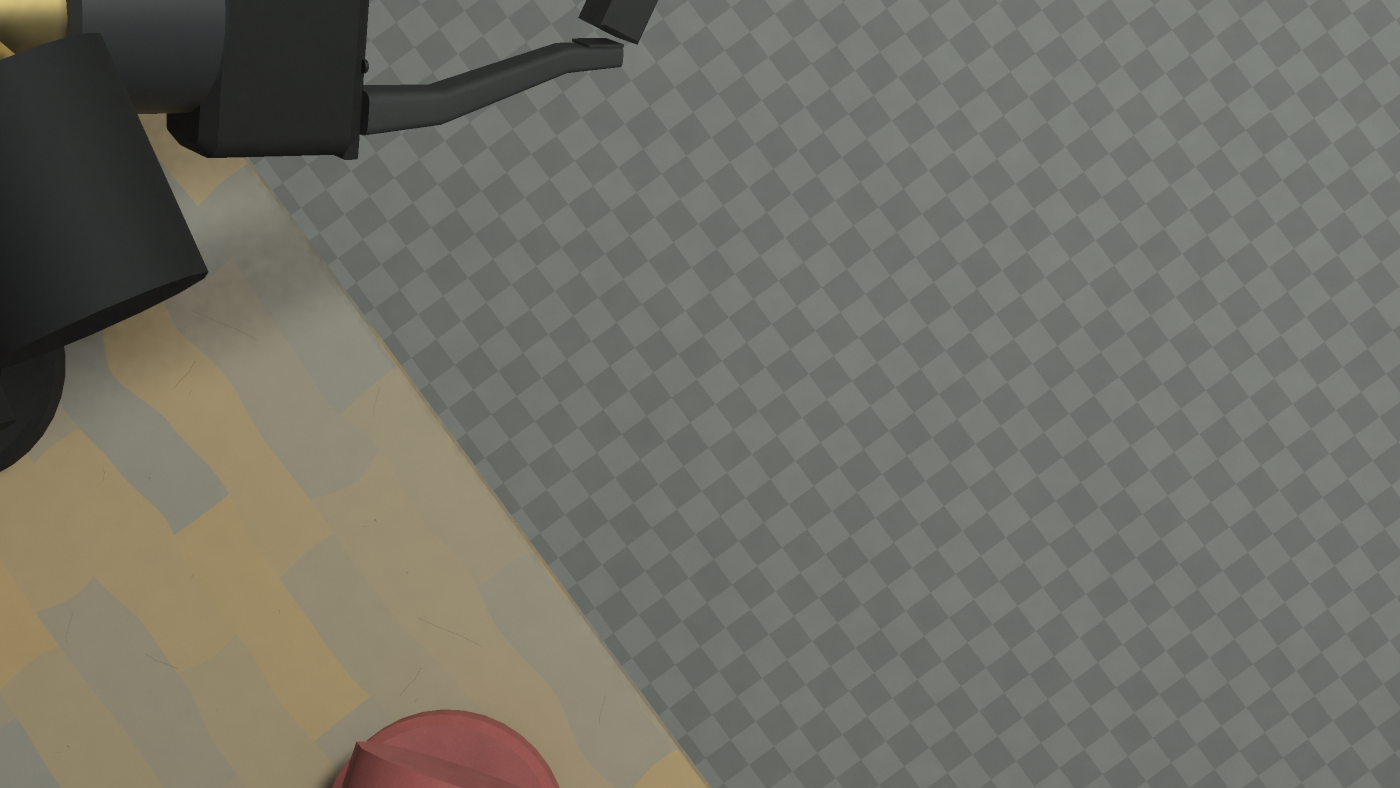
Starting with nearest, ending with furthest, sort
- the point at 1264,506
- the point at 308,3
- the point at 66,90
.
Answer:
the point at 66,90
the point at 308,3
the point at 1264,506

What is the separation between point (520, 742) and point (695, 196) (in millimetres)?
896

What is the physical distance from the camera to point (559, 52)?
1.450 m

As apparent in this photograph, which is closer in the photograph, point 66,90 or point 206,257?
point 66,90

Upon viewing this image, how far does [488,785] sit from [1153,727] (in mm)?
1061

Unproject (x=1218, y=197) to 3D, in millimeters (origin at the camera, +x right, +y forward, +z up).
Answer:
(317, 2493, 120)

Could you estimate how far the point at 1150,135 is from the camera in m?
2.493

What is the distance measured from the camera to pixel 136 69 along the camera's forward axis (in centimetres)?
133.5

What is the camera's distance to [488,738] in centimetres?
163.4

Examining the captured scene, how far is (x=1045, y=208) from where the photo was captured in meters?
2.493

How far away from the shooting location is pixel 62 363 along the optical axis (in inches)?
65.25

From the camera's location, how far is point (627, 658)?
98.13 inches

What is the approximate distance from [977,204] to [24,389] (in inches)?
38.25

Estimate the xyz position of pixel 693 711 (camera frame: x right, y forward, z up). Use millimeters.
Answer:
(-4, 2492, -194)

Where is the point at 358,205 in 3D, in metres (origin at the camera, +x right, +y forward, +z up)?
(-0.209, 2.493, 0.115)

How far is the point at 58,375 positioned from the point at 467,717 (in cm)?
21.5

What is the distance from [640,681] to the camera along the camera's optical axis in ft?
8.177

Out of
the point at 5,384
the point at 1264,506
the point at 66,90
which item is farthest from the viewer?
the point at 1264,506

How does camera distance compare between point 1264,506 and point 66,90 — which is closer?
point 66,90

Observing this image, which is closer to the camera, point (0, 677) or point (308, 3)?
point (308, 3)

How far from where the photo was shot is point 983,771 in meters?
2.492

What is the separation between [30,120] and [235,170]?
1.431ft

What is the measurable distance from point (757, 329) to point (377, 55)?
0.286 metres
